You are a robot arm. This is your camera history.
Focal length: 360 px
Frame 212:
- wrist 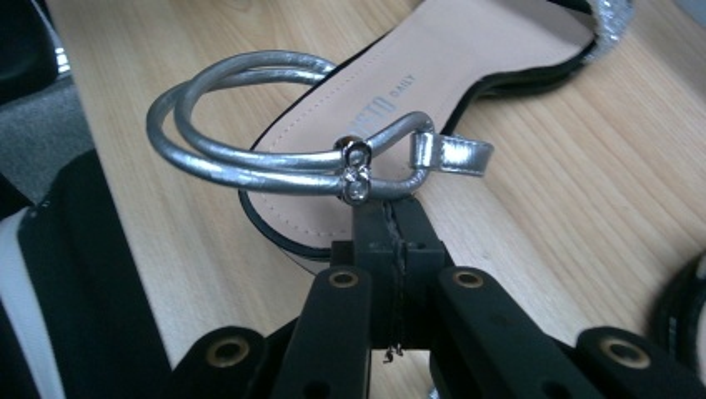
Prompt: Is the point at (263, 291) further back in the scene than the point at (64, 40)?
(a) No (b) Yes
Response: a

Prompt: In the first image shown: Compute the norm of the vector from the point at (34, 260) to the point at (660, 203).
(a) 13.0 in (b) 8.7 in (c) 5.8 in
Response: a

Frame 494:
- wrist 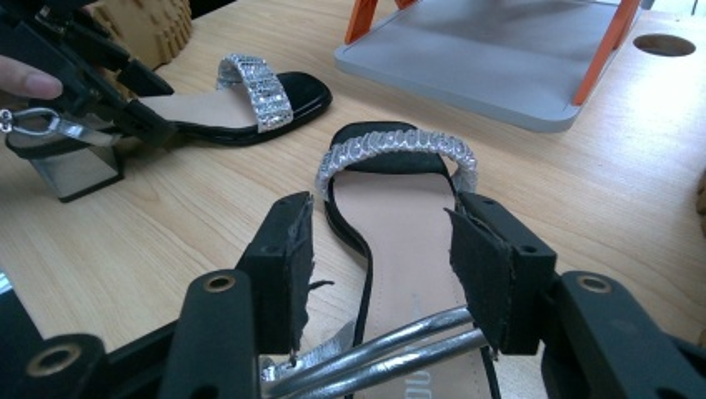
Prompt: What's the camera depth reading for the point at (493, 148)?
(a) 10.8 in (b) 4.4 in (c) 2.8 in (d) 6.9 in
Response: a

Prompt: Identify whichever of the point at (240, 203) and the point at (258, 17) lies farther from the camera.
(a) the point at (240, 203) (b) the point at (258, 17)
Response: b

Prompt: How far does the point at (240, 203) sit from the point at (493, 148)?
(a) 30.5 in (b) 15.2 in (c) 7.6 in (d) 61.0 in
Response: c

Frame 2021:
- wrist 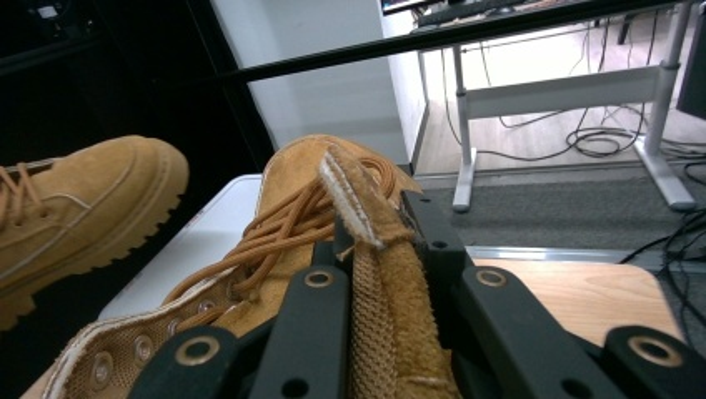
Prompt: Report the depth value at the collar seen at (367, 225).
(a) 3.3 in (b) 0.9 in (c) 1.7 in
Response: a

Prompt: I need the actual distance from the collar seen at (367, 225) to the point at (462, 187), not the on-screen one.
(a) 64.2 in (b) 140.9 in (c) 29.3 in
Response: a

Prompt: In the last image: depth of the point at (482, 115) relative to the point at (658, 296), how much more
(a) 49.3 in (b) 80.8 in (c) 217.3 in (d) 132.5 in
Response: a

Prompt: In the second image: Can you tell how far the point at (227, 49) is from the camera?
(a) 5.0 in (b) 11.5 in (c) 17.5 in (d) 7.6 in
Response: c

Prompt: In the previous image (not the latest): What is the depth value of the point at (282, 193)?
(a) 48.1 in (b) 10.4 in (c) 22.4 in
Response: b

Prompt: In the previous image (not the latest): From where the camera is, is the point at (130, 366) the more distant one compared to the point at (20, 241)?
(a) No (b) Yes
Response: a

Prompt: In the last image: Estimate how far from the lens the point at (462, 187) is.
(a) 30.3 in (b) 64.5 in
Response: b

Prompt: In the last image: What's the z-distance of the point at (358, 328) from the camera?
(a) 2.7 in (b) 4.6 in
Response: a

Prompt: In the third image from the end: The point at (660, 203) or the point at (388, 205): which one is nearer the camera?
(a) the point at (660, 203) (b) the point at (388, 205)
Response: b

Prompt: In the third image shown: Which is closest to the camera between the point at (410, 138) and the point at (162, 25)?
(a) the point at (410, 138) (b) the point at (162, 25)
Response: b

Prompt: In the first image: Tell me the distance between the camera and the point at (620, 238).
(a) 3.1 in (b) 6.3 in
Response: b

